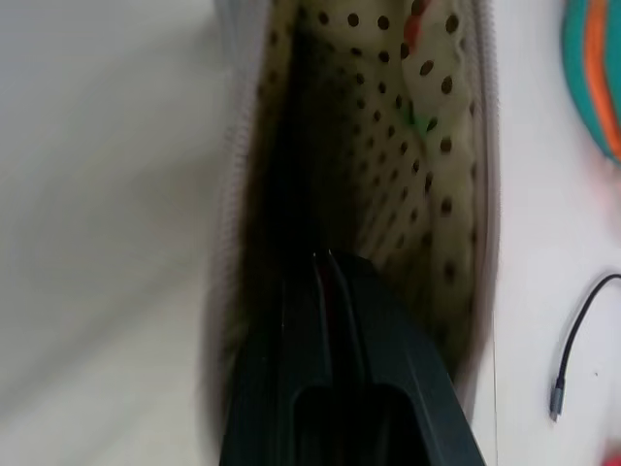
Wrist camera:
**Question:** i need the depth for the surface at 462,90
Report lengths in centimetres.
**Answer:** Looks like 7.3 centimetres.

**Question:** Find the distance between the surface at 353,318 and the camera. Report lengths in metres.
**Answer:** Looks like 0.066 metres.

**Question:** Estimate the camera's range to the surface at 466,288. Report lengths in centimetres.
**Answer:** 7.3 centimetres from the camera.

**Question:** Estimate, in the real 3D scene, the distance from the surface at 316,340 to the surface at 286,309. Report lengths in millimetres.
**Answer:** 9 millimetres or so.

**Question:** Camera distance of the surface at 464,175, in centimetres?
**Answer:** Around 7.4 centimetres.

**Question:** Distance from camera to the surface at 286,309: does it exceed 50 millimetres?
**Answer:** yes

